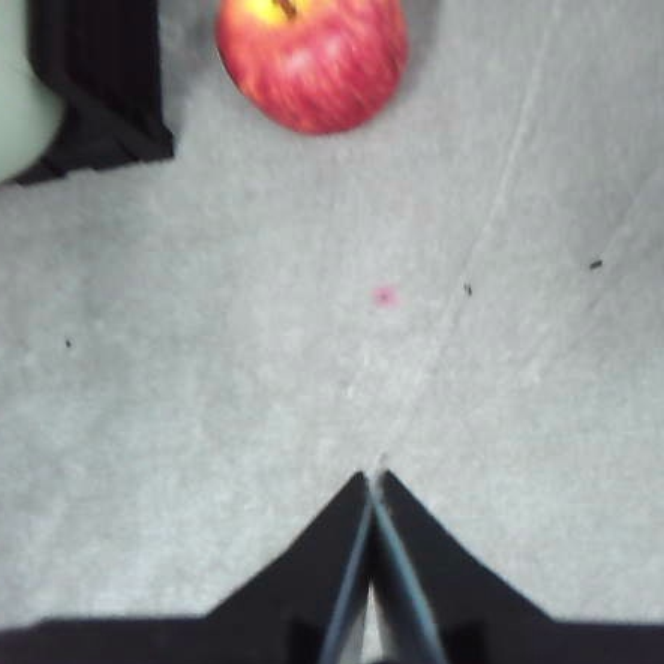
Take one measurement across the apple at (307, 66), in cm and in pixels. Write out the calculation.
Real size: about 7.2 cm
Opposite edges: (225, 66), (403, 66)
Apparent size = 403 - 225 = 178 px
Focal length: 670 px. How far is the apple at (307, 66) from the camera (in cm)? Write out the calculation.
Distance from the camera = focal length * real size / apparent size = 670 * 7.2 / 178 = 27.1 cm
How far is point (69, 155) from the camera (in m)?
0.326
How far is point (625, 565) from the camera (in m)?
0.267
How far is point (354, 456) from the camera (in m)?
0.298
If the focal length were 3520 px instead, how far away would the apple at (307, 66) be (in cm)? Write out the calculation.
Distance from the camera = focal length * real size / apparent size = 3520 * 7.2 / 178 = 142.4 cm
